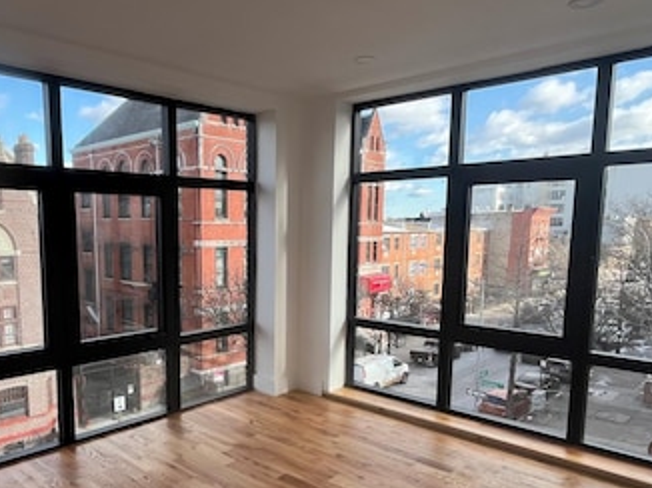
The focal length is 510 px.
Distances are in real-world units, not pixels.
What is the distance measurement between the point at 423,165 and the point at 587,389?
6.74 ft

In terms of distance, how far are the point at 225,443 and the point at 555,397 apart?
7.80ft

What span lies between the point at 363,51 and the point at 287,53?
0.50 metres

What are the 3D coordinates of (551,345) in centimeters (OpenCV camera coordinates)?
(153, 74, 381)

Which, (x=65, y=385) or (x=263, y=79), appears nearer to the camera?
(x=65, y=385)

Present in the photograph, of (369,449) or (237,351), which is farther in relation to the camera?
(237,351)

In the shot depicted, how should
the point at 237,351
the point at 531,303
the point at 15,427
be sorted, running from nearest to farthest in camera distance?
the point at 15,427
the point at 531,303
the point at 237,351

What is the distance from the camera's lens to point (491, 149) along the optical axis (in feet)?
13.6

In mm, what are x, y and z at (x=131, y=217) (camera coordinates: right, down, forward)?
(-1529, -197, 3794)

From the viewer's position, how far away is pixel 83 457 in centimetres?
315

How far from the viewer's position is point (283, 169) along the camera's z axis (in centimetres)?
473

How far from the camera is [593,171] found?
3.71 meters

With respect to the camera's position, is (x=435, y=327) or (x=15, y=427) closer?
(x=15, y=427)

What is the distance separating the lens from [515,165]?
4.01 m

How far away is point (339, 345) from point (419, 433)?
1176 mm

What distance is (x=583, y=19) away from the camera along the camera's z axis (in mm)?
3224

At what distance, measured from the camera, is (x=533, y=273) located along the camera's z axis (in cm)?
393

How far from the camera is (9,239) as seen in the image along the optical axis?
309cm

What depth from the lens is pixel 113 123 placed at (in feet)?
12.2

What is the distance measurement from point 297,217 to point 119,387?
225 centimetres

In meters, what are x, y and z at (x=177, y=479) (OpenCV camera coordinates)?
(-0.94, 1.48, 2.93)

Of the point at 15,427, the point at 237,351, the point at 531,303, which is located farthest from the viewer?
the point at 237,351

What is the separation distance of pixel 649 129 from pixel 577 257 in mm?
853
